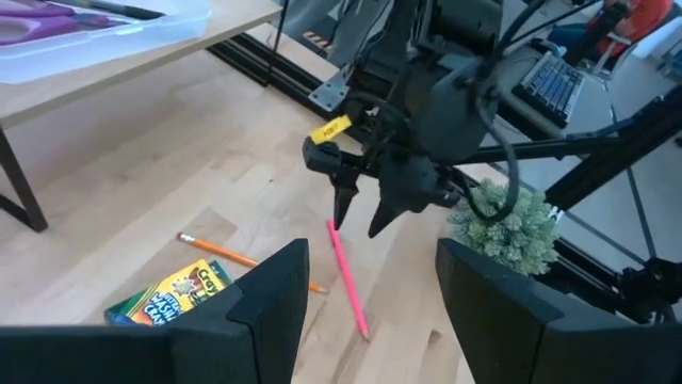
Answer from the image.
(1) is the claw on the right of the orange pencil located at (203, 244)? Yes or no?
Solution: Yes
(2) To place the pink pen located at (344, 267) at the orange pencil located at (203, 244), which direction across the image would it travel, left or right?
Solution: Left
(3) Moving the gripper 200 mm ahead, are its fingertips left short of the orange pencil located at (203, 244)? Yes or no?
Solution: Yes
